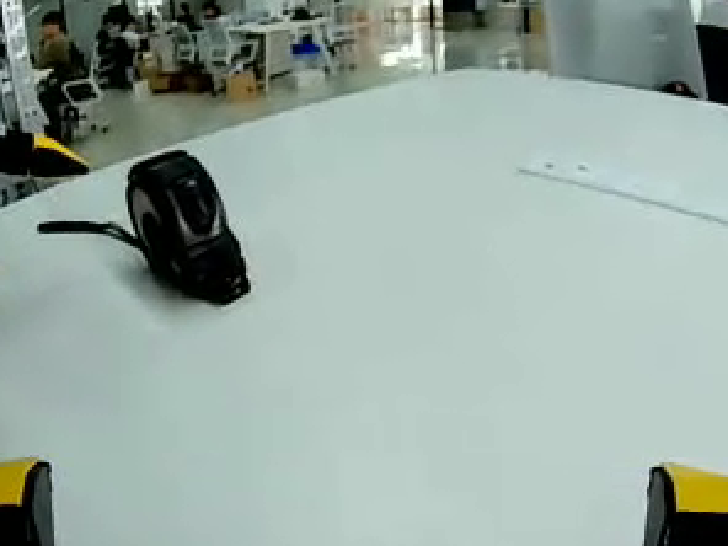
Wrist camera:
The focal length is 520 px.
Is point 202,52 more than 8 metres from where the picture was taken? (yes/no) no
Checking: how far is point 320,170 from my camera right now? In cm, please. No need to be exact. 52 centimetres
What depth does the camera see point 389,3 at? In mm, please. 4817 millimetres
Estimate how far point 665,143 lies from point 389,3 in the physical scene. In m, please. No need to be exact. 4.98 metres
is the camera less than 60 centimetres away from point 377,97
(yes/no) no
